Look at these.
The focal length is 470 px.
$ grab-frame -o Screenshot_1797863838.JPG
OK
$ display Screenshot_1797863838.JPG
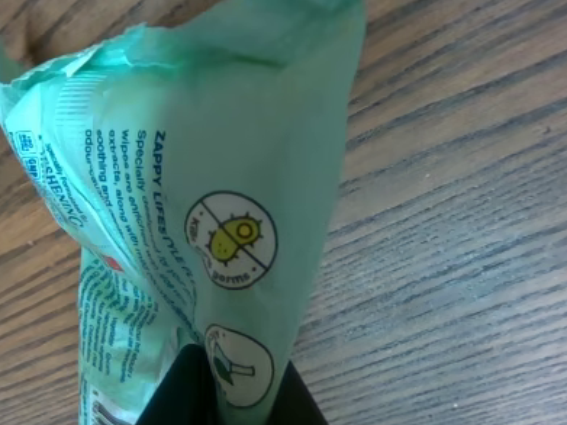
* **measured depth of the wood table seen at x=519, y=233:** 11.9cm
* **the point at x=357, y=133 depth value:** 11.0cm
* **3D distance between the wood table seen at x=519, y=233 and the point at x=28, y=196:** 12.6cm
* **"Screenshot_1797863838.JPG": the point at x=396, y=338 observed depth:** 13.4cm
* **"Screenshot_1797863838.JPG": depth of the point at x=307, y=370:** 14.1cm
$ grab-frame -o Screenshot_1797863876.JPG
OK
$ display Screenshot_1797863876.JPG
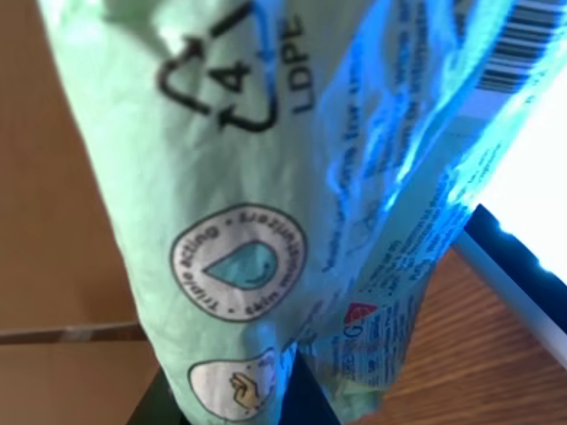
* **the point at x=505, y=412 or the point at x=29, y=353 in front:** The point at x=505, y=412
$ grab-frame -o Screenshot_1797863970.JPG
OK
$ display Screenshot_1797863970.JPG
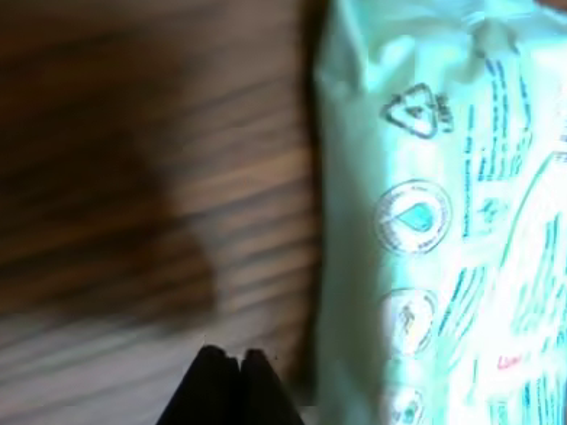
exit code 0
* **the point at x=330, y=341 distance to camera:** 10.5cm
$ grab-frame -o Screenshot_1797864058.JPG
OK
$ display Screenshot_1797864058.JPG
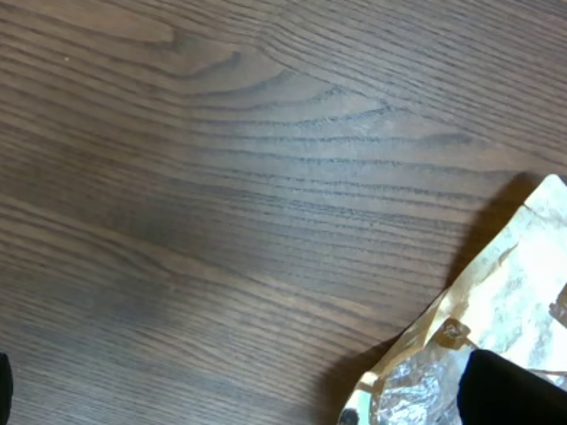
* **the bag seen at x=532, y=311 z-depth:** 27.7cm
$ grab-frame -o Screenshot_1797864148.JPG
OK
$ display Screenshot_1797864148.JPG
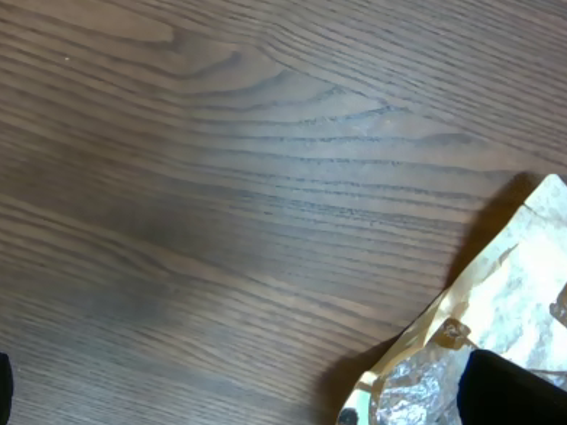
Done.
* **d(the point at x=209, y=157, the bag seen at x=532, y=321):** 20.6cm
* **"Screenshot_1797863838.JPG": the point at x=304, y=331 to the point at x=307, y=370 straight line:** 1.4cm
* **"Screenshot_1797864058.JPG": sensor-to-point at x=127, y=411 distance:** 28.7cm
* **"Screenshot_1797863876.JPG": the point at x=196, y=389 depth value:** 6.4cm
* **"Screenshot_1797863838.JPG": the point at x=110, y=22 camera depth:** 10.2cm
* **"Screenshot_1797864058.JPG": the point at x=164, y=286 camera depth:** 28.0cm
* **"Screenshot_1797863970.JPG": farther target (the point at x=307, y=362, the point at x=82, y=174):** The point at x=307, y=362
